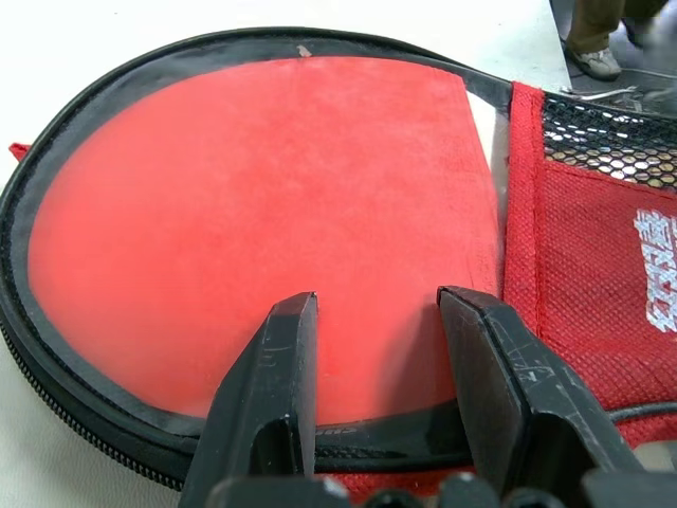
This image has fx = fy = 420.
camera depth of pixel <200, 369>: 3.7 inches
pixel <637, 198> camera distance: 5.0 inches
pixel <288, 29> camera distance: 6.5 inches
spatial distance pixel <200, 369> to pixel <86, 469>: 1.4 inches
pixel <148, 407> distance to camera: 3.5 inches
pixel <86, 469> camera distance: 3.8 inches
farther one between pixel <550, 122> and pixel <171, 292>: pixel <550, 122>
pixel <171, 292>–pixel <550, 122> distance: 5.4 inches
